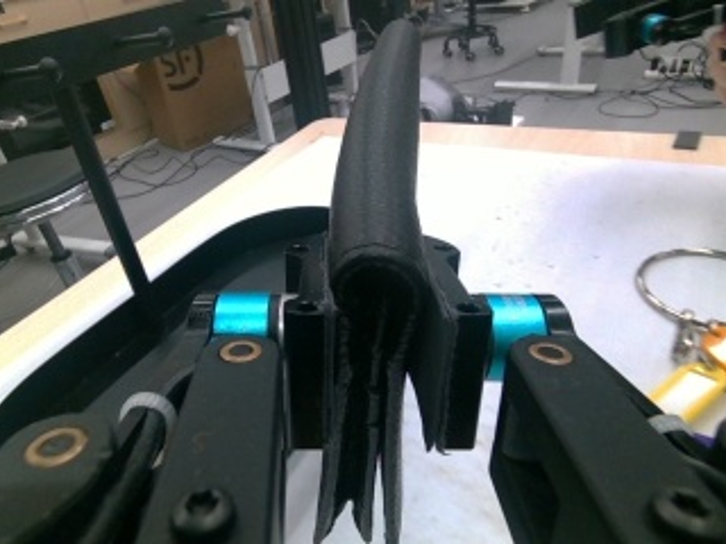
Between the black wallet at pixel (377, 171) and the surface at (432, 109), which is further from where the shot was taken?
surface at (432, 109)
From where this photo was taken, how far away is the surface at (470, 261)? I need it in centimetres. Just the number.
36.7
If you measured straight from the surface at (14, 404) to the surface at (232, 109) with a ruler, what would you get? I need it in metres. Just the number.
2.594
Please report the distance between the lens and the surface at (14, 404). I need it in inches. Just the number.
10.2
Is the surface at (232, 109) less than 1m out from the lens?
No
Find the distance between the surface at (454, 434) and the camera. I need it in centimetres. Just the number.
8.8
